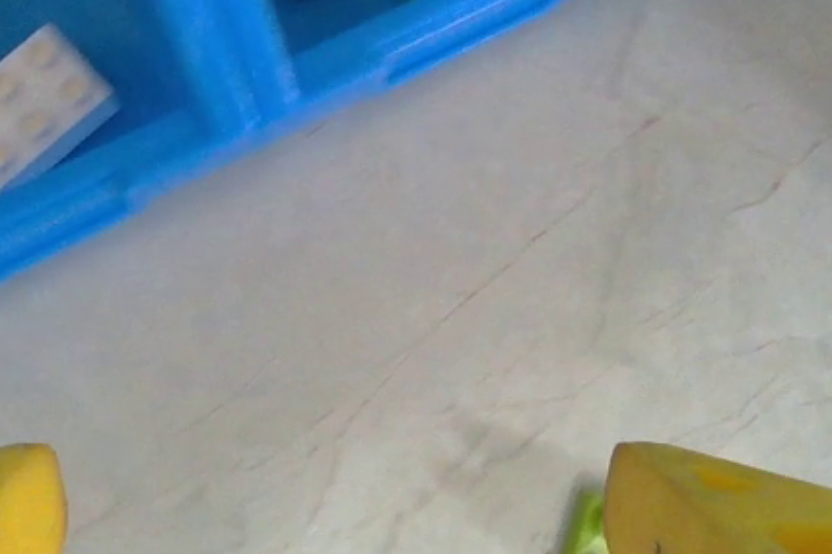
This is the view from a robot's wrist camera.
Operator: If the camera wanted to lean toward the blue tray located at <183, 146>, which way would it lean, right or left?
Robot: Left.
Operator: A hand reaching in from which edge of the photo is more likely to knock the blue tray located at <183, 146>, left or right?
Robot: Left.
